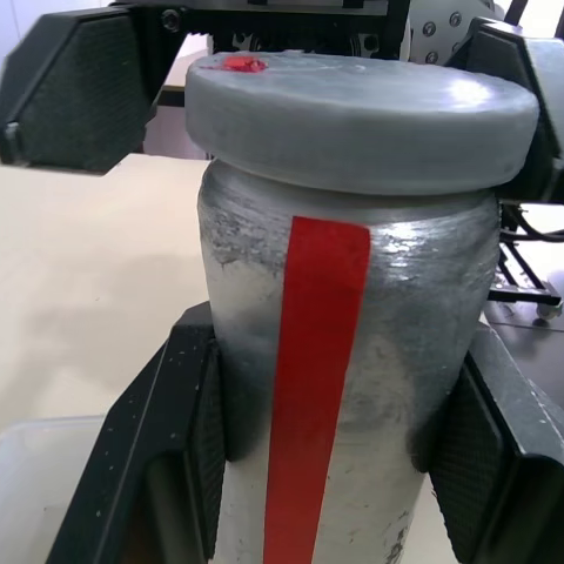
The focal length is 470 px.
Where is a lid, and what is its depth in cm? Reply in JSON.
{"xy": [401, 134], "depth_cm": 5.2}
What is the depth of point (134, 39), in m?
0.10
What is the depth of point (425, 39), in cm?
17.5
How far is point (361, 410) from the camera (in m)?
0.07
